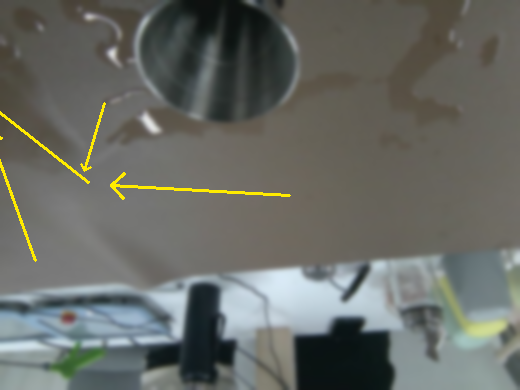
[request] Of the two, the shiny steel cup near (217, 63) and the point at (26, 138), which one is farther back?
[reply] The point at (26, 138)
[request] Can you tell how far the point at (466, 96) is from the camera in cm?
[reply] Roughly 27 cm
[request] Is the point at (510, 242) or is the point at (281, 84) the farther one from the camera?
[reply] The point at (510, 242)
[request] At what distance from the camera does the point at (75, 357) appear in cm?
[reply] Roughly 110 cm
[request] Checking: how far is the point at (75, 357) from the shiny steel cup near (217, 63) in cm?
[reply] Roughly 118 cm
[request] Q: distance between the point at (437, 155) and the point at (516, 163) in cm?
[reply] Roughly 7 cm
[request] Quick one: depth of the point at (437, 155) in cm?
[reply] Roughly 32 cm
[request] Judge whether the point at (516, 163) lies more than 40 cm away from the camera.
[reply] Nope
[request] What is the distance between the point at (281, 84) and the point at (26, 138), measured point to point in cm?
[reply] Roughly 24 cm
